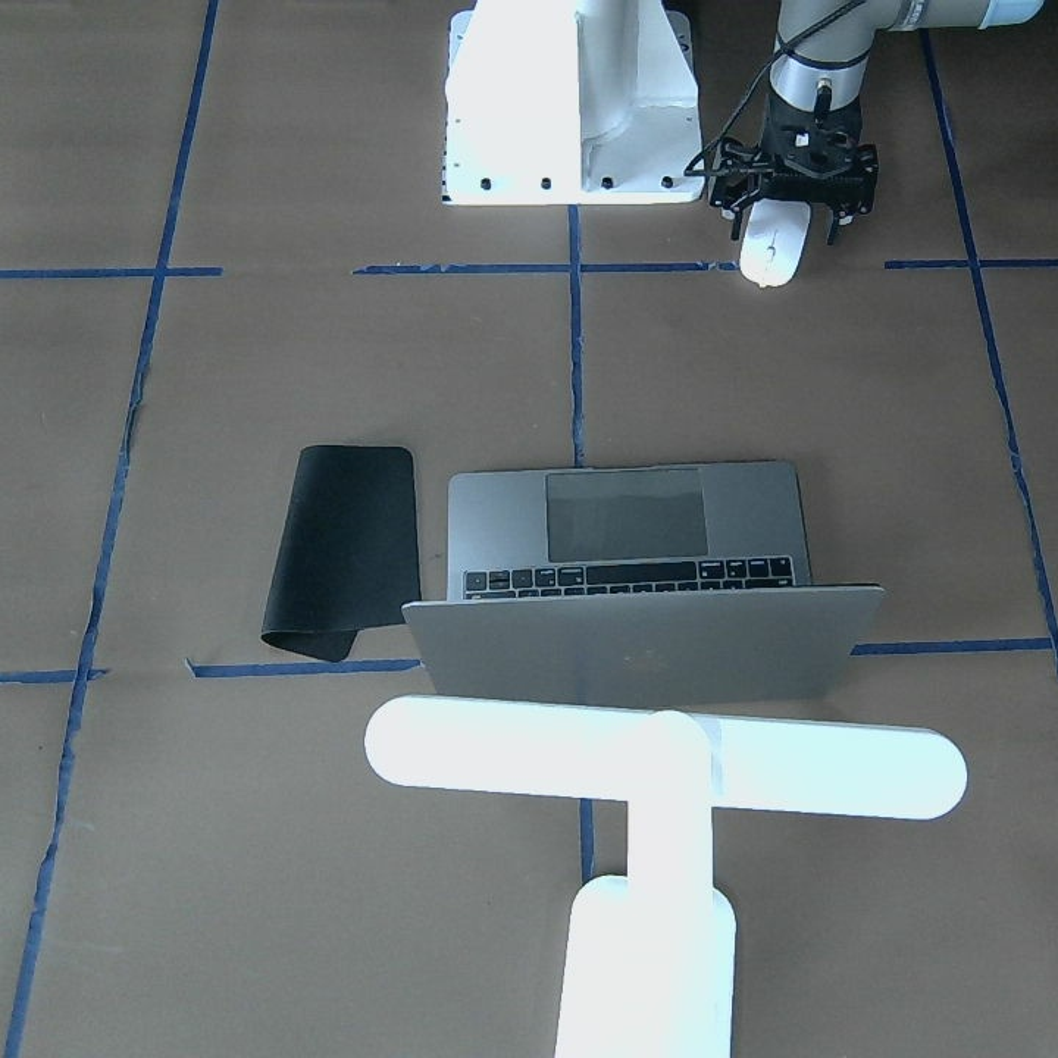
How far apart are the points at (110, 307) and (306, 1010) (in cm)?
65.8
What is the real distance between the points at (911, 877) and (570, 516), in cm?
40.1
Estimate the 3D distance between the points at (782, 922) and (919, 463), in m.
0.417
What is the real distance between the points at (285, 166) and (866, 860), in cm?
85.9
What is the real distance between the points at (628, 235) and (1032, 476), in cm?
45.4
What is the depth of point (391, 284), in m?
0.979
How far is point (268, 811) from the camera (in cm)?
77.8
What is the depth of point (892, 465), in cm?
92.3
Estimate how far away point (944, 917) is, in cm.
76.3
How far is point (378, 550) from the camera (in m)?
0.865
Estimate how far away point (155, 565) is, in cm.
85.1
